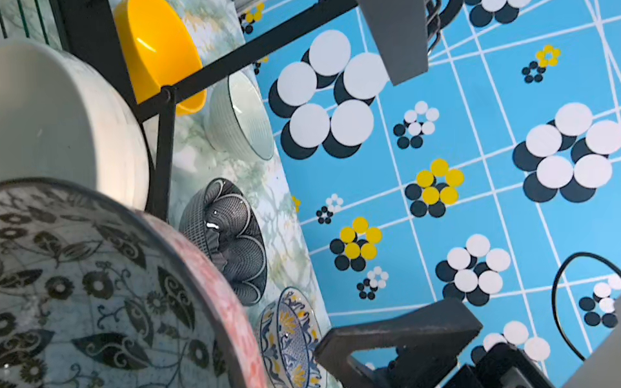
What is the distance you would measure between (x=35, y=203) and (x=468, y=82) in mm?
735

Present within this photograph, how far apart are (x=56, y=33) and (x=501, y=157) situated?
25.56 inches

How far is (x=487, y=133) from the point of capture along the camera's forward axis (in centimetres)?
74.3

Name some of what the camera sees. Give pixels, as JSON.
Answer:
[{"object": "blue-yellow bowl", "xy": [293, 350]}]

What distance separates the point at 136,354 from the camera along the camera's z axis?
5.32 inches

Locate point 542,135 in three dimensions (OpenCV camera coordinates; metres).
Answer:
(0.344, -0.082, 0.722)

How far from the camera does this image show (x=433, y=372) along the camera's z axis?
21.2 cm

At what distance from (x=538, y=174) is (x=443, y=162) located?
13.4 cm

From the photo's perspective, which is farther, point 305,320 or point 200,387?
point 305,320

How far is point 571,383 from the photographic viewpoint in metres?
0.201

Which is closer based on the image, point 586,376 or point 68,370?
point 68,370

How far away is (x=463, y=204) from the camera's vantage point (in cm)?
75.1

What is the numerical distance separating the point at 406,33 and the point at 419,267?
645 mm

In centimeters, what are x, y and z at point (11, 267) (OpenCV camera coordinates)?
(-9.4, 2.2, 12.4)

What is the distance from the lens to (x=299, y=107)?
0.826m

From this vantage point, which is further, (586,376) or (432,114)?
(432,114)

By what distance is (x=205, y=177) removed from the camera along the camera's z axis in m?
0.509

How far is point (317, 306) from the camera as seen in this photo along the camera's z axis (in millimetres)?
729
